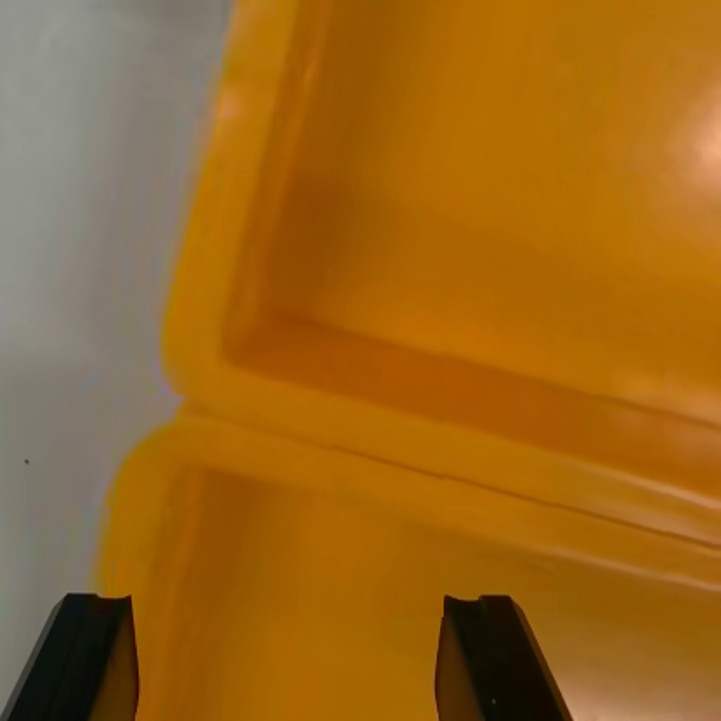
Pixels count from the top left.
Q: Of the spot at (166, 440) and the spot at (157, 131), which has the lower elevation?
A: The spot at (157, 131)
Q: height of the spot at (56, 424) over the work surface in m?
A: 0.000 m
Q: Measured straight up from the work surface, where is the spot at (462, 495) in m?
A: 0.058 m
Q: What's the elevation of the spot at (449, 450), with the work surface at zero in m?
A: 0.058 m
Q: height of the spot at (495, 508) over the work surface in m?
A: 0.058 m
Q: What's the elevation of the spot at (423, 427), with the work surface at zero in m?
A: 0.058 m
